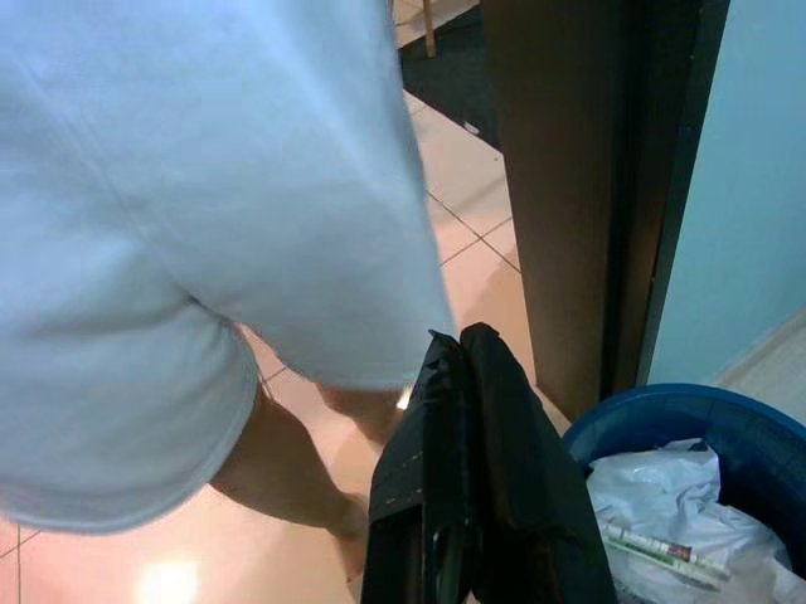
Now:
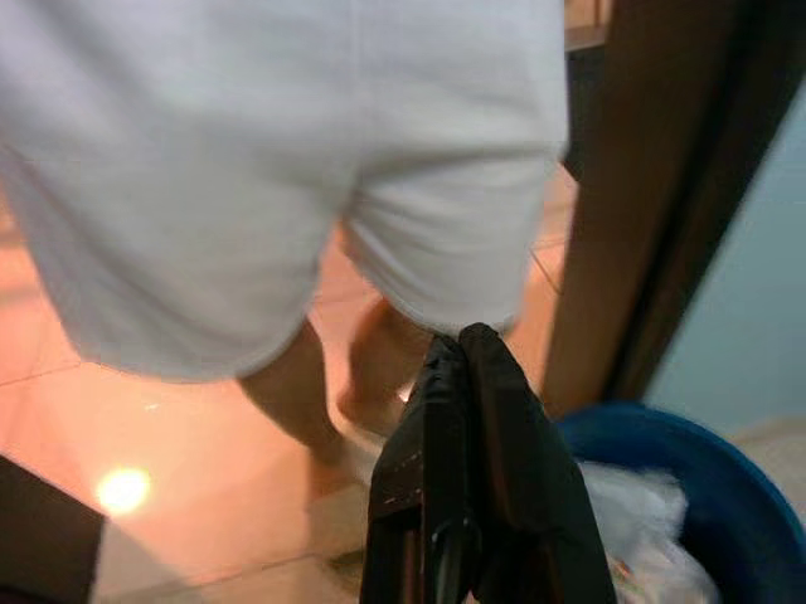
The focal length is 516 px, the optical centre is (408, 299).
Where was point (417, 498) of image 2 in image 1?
on the gripper
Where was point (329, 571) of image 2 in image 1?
out of view
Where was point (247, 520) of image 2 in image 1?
out of view
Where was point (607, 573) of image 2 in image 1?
on the gripper
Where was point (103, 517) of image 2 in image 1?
out of view
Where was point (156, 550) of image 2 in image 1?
out of view
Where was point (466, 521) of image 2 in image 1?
on the gripper
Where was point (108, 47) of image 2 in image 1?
out of view
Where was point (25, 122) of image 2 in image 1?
out of view
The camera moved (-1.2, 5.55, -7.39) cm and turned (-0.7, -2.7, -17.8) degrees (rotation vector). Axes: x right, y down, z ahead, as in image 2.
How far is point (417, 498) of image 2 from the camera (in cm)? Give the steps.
Match in image 1: it moves with the camera, so can't triangulate
Estimated depth ≈ 6.6 cm
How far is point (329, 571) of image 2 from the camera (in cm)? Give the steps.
Match in image 1: out of view, so can't triangulate
Estimated depth ≈ 79.0 cm
